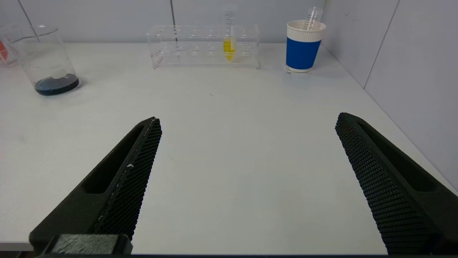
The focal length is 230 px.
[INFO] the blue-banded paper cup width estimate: 6.3 centimetres
